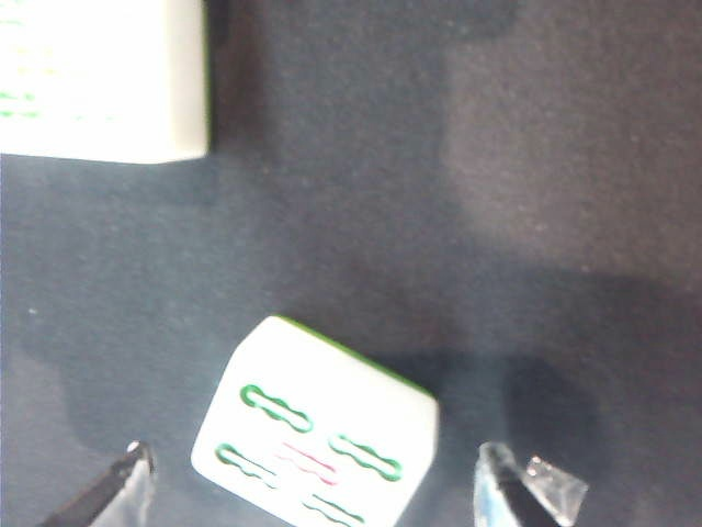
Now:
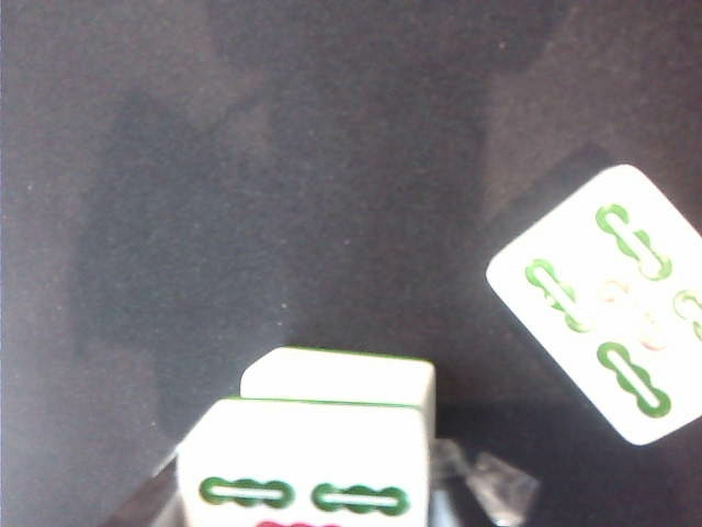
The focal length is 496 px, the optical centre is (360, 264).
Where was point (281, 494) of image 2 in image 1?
moved
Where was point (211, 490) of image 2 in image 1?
moved
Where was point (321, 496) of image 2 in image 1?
moved
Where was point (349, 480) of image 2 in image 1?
moved
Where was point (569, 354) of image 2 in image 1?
out of view
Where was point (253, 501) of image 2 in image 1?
moved
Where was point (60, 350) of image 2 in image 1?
out of view
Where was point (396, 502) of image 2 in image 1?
moved
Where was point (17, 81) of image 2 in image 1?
out of view
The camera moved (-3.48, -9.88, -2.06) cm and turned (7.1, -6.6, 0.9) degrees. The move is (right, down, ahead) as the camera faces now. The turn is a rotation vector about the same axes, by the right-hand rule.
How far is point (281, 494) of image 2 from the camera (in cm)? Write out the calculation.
In image 1: it moved, so can't triangulate
Estimated depth ≈ 8.0 cm
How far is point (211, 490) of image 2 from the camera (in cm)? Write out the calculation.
In image 1: it moved, so can't triangulate
Estimated depth ≈ 8.3 cm
